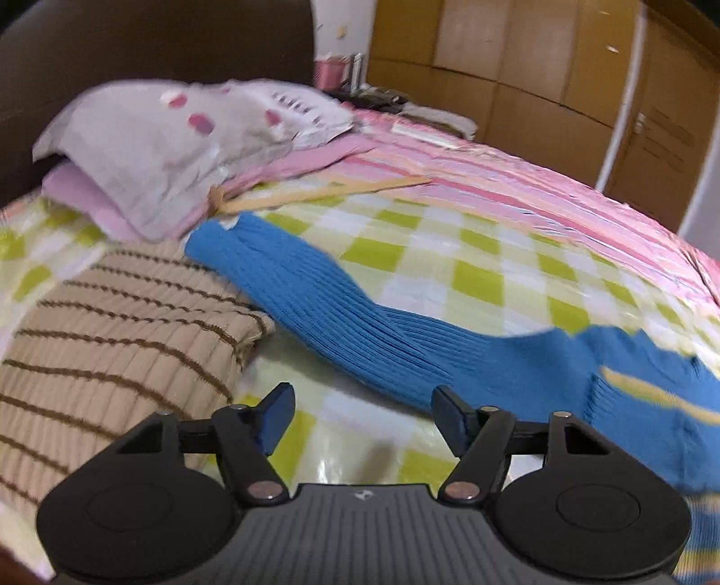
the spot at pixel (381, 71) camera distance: 69.3 inches
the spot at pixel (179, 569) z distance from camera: 1.4 inches
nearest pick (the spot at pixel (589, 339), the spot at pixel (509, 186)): the spot at pixel (589, 339)
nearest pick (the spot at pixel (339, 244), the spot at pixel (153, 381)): the spot at pixel (153, 381)
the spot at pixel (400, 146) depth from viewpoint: 30.9 inches
